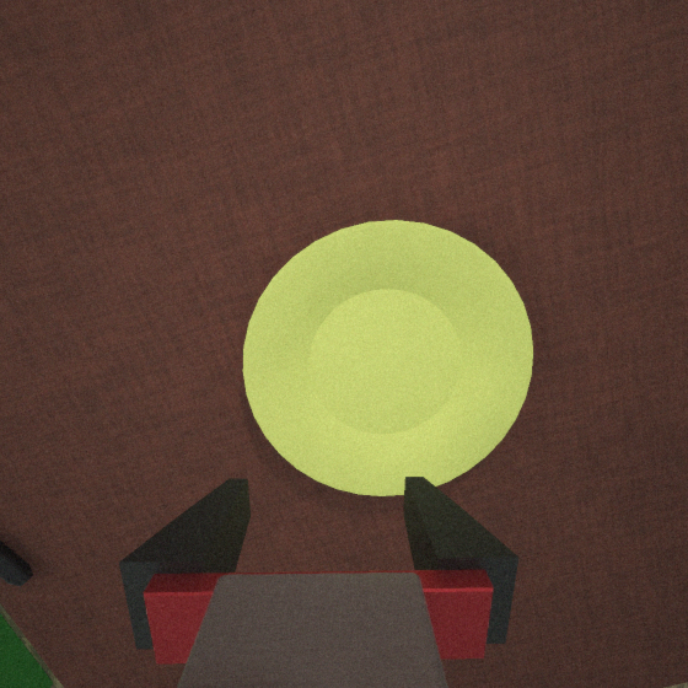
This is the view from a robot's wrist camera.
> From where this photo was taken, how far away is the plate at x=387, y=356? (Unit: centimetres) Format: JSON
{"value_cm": 20.2}
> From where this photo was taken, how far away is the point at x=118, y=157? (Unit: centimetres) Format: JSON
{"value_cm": 17.7}
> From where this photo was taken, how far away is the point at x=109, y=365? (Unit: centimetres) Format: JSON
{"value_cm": 20.6}
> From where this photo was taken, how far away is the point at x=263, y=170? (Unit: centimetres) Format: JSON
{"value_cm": 17.9}
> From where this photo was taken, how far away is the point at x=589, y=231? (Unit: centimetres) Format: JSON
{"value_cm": 18.8}
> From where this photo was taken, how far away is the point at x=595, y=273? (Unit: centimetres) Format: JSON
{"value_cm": 19.4}
